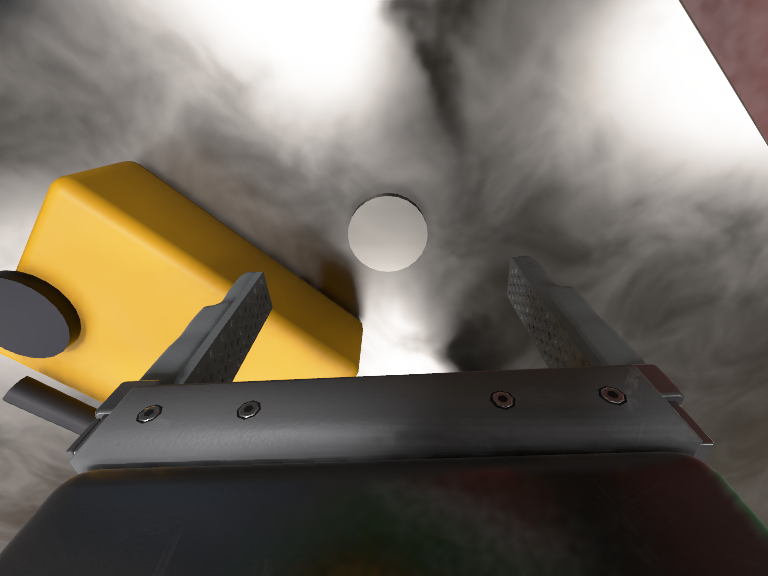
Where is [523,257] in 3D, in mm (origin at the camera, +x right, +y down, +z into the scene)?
(60, -13, 153)

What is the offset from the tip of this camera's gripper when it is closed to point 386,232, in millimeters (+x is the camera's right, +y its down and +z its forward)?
(0, -32, 57)

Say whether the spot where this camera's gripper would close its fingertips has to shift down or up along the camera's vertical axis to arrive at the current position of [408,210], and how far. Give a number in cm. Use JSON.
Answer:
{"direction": "up", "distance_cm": 4.5}

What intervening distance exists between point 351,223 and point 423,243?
0.05 meters

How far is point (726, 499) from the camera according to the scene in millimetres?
49

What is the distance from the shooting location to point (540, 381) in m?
0.07

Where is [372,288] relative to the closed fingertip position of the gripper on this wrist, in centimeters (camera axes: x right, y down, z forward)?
(-0.9, 0.3, 8.5)

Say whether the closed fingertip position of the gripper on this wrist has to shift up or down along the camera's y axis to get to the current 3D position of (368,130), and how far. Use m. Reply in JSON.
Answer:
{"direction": "up", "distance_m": 0.087}

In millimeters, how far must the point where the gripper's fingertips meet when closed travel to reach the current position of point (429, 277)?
86

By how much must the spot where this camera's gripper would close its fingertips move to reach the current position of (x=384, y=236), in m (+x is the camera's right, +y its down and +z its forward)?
(-0.001, -0.030, 0.058)

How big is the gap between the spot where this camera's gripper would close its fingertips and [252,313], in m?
0.06

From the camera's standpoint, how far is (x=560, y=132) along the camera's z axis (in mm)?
200

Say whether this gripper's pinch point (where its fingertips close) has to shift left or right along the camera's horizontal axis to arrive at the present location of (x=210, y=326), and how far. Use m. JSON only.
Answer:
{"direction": "left", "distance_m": 0.061}

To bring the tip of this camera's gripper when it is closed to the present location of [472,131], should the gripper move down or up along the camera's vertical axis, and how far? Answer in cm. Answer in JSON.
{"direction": "up", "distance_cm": 8.6}

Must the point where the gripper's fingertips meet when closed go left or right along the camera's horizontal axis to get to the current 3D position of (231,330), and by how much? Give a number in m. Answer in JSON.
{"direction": "left", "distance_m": 0.057}

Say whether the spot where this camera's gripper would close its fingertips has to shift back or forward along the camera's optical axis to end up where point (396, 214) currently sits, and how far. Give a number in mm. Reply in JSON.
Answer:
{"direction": "forward", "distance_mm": 52}

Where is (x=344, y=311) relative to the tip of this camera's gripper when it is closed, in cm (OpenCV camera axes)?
(-2.9, 1.9, 8.5)

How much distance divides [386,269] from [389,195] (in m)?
0.05

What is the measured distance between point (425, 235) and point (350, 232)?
4.7 cm

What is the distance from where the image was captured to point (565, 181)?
21.3cm
